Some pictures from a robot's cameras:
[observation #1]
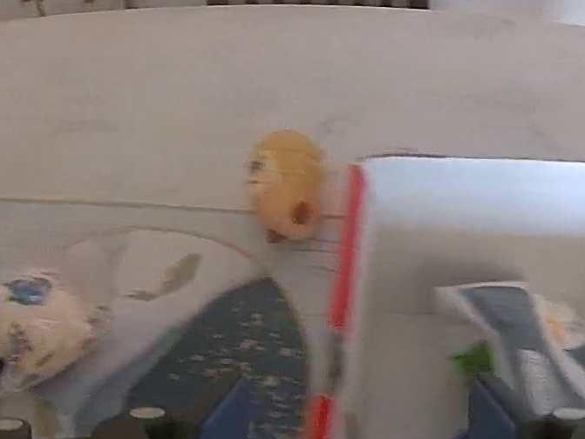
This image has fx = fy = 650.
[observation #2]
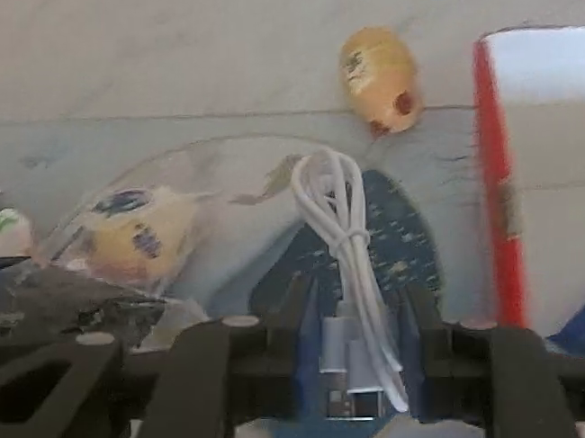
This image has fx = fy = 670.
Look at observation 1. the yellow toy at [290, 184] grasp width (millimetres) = 45
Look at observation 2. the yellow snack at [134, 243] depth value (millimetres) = 336
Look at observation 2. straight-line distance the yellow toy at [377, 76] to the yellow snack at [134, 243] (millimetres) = 175
